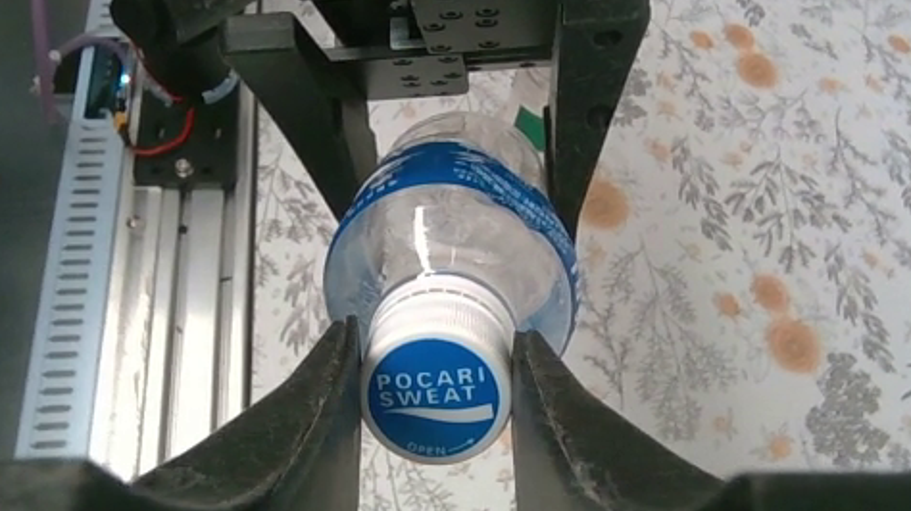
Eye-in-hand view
From this vantage point, how far off is the white bottle cap? Reply in plain English. Its depth is about 137 mm.
